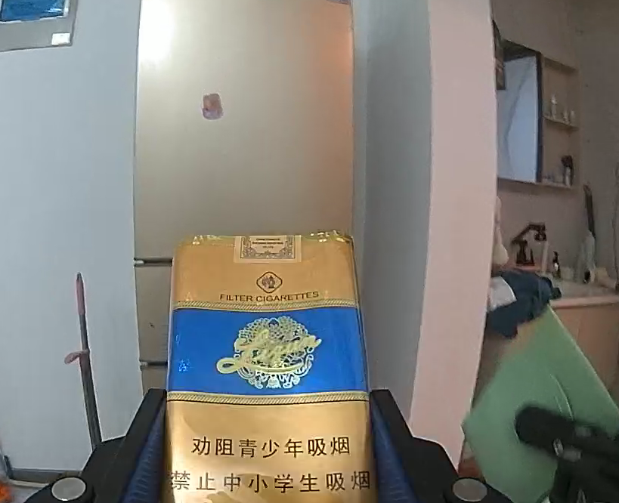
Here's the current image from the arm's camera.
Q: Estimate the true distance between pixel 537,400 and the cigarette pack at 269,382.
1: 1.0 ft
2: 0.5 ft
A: 2
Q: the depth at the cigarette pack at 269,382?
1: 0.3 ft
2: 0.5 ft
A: 1
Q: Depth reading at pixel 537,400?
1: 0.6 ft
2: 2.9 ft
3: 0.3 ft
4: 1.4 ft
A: 1
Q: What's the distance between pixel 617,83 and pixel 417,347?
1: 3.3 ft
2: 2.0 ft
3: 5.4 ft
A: 3
